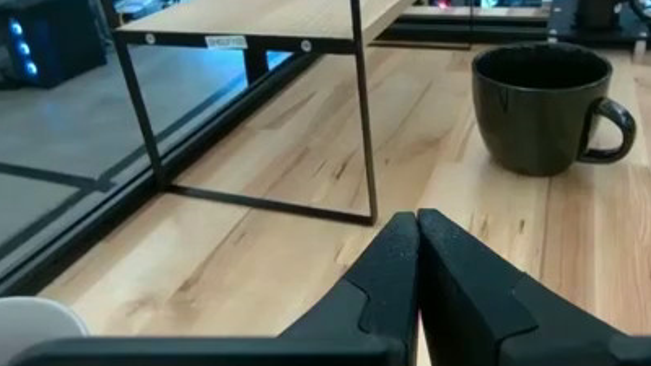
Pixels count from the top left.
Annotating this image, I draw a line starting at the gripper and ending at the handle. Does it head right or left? right
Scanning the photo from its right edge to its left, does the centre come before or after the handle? after
